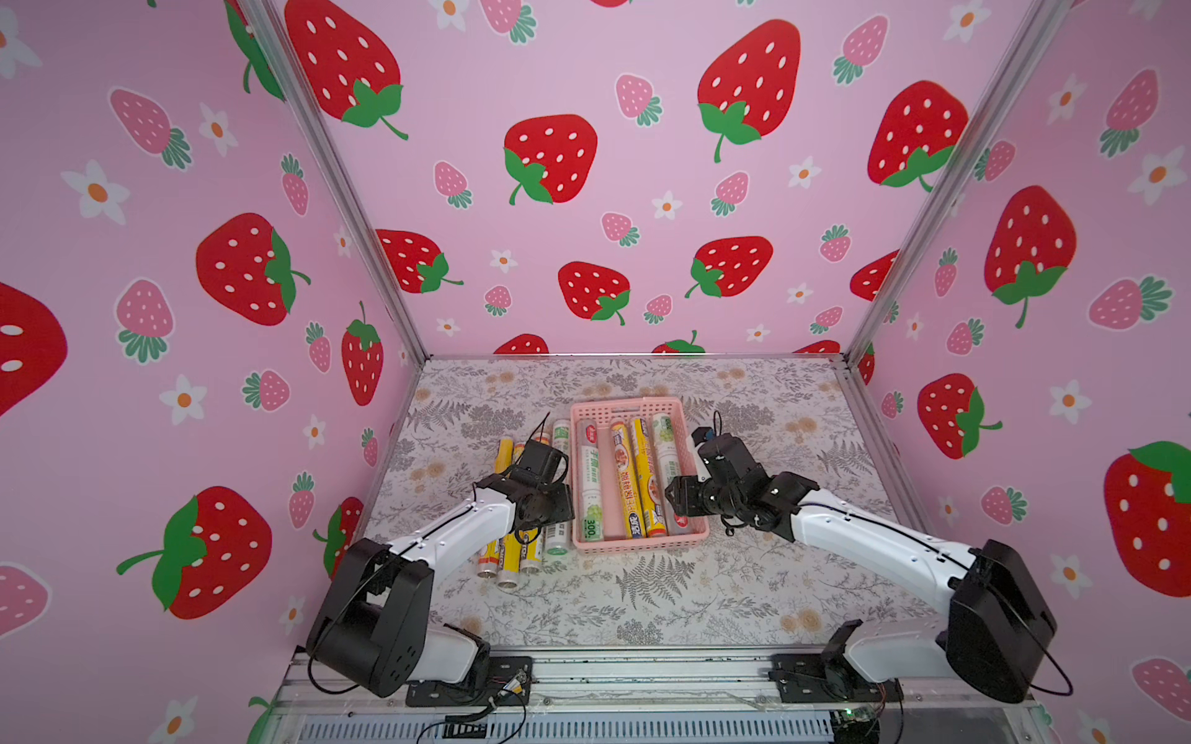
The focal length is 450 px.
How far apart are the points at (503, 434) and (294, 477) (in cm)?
41.4
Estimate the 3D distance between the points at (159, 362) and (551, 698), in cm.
72.5
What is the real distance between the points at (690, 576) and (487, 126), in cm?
92.5
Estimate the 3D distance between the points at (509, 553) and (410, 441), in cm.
40.4
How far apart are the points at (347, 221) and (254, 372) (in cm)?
39.7
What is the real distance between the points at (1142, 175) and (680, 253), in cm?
70.0
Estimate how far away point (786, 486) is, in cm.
60.7
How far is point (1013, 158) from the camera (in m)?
0.776
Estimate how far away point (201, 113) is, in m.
0.615
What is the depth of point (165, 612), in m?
0.560
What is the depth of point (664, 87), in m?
0.795
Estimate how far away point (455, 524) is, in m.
0.537
